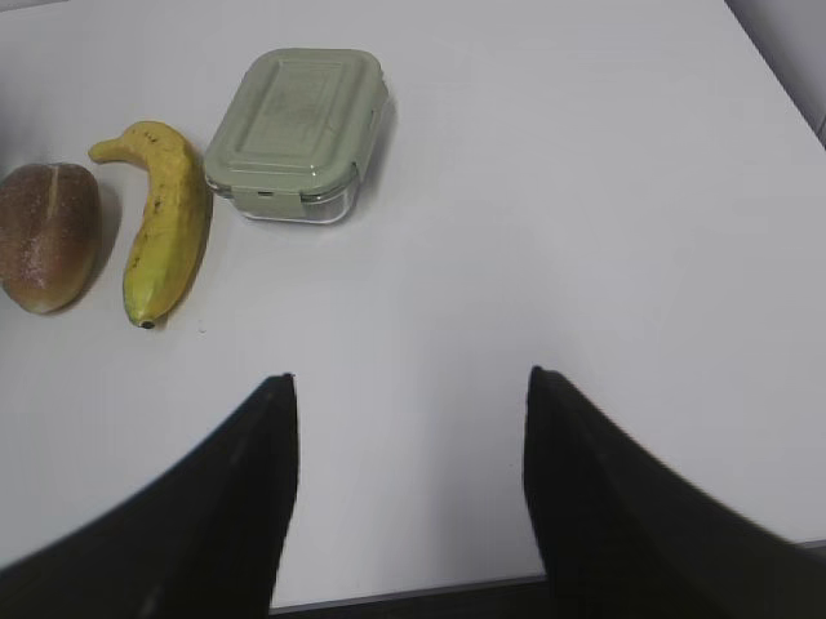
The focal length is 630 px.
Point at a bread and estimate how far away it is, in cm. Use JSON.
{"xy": [49, 203], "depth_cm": 40.9}
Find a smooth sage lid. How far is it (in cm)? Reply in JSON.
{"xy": [293, 134], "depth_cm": 41.9}
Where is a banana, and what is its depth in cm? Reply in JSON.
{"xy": [161, 265], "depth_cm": 40.3}
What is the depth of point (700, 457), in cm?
33.5
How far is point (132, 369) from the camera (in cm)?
40.0
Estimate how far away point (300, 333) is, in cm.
40.2
